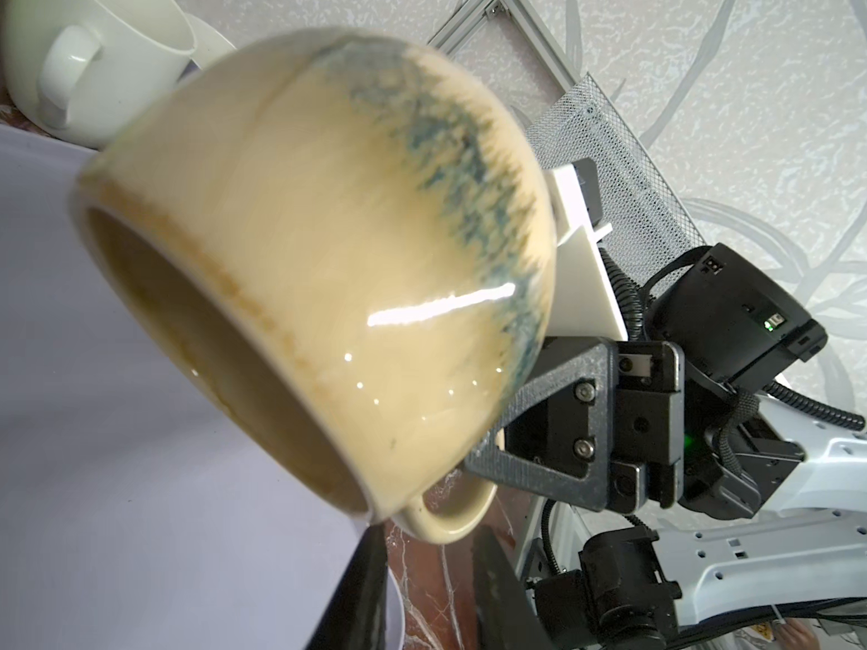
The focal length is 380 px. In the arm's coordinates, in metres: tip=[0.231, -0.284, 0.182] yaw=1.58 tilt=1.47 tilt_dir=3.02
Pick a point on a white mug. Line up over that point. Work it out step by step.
White mug: at (96, 57)
Going straight down, the gripper lands: below the image
Error right in the image ≈ -0.191 m
Error up in the image ≈ 0.219 m
Image right, in the arm's axes = (cos(yaw), sin(yaw)) = (cos(1.58), sin(1.58)) = (-0.009, 1.000)
Image up, in the arm's axes = (-sin(yaw), cos(yaw)) = (-1.000, -0.009)
Move = error right × image right + error up × image up = -0.191 × (-0.009, 1.000) + 0.219 × (-1.000, -0.009) = (-0.217, -0.193) m
Goal = tip + move = (0.231, -0.284) + (-0.217, -0.193) = (0.014, -0.477) m
Length of the move = √((-0.217)² + (-0.193)²) = 0.290 m
Lined up to begin with (within 0.02 m)? 0.290 ≥ 0.02, so no
